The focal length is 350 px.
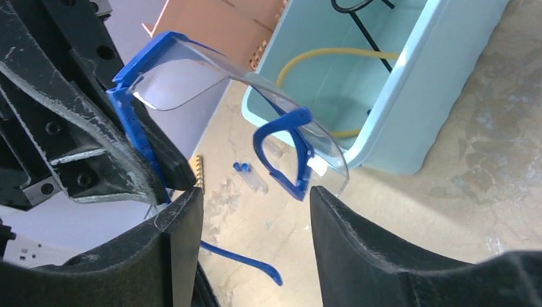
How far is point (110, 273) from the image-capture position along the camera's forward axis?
2.10 inches

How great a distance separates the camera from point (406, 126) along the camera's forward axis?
1.107 ft

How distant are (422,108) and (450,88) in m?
0.053

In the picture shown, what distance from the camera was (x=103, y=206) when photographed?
0.856 metres

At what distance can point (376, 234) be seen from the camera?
0.091 m

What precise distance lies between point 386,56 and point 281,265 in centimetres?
33.1

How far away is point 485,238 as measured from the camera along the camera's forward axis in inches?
13.41

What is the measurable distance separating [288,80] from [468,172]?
0.244 metres

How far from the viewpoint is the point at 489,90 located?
1.233 ft

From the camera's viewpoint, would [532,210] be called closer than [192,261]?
No

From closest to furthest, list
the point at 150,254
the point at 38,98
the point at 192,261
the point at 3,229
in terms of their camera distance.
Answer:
the point at 150,254 → the point at 192,261 → the point at 38,98 → the point at 3,229

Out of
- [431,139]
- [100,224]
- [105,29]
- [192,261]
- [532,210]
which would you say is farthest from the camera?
[100,224]

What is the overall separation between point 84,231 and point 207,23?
2.255 feet

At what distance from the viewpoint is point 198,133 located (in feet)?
2.909

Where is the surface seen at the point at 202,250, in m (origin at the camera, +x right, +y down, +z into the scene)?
(-0.140, 0.197, 0.697)

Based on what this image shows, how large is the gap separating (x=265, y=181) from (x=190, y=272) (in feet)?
1.632

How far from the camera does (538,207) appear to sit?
0.317 m

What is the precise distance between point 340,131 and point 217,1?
244 mm

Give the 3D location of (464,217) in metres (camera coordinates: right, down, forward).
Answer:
(0.199, 0.066, 0.360)

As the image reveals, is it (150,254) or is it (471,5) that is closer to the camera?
(150,254)

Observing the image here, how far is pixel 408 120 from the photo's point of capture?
33.5 cm

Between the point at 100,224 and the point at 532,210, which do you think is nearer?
the point at 532,210

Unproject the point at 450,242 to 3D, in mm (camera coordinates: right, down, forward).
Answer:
(186, 93, 363)
